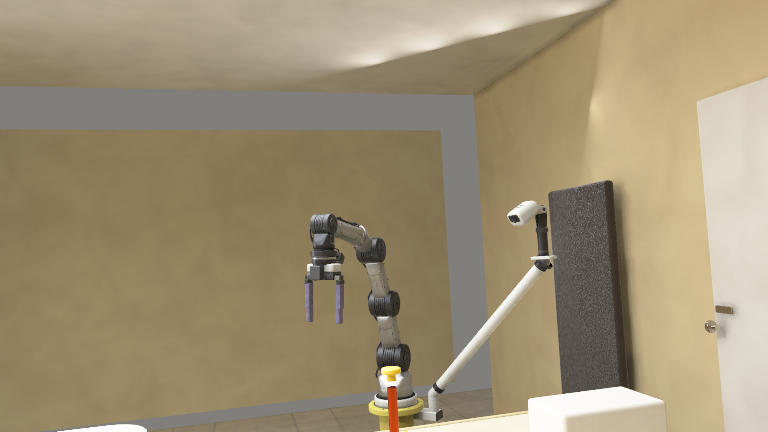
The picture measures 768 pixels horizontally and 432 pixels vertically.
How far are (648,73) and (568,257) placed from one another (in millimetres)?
1041

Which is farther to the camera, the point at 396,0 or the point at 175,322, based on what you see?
the point at 175,322

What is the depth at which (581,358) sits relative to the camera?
119.38 inches

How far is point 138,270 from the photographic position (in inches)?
196.57

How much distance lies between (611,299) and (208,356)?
3.660 m

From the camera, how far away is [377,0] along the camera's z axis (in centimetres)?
269.2

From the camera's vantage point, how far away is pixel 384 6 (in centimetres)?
276.3

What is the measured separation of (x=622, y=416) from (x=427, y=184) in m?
4.757

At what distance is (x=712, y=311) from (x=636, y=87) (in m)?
1.084

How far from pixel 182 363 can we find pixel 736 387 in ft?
14.142

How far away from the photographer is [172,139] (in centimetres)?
514.1

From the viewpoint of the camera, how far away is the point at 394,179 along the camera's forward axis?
5.648 m

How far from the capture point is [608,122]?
290.6 cm

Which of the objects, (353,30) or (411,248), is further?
(411,248)

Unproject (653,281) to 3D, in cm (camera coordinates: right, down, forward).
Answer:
(125.7, 30.5, 263.4)

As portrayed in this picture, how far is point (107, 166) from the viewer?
498.8cm

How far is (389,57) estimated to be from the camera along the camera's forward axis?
3505 millimetres

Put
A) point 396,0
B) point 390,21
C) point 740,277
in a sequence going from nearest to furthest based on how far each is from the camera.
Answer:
point 740,277 → point 396,0 → point 390,21

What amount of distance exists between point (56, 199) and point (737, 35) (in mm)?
5005

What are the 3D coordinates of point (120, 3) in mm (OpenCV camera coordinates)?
(-1204, -971, 2582)

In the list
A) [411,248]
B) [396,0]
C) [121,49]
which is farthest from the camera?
[411,248]

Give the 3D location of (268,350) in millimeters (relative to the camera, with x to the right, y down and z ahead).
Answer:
(-1069, 1244, 5226)

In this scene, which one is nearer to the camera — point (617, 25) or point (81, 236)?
point (617, 25)
